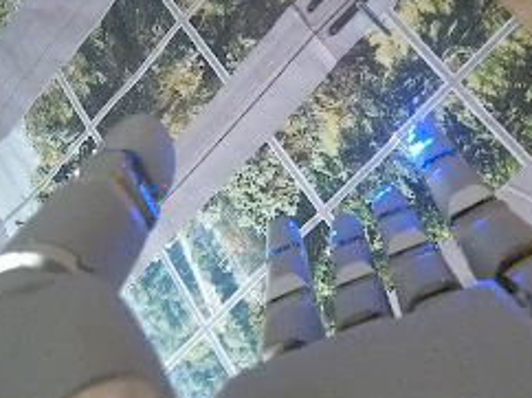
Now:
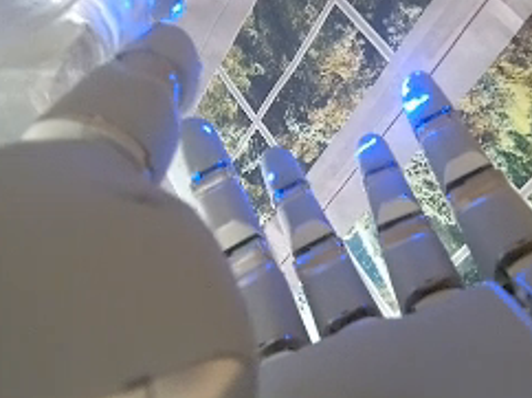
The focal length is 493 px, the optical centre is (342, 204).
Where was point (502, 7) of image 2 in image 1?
[321, 48]
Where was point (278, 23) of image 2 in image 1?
[125, 37]
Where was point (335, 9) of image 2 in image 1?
[180, 32]
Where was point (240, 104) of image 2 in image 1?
[76, 110]
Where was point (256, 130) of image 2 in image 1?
[89, 137]
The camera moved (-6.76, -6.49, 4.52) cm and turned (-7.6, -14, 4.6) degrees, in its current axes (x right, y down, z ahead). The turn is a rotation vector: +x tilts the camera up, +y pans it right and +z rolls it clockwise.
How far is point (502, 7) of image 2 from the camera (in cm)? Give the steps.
In image 1: (321, 48)
Lens distortion: small, but non-square pixels can throw off triangulation
Estimated depth ≈ 51.4 cm
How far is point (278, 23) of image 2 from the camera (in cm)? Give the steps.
In image 1: (125, 37)
Lens distortion: small, but non-square pixels can throw off triangulation
Estimated depth ≈ 68.6 cm
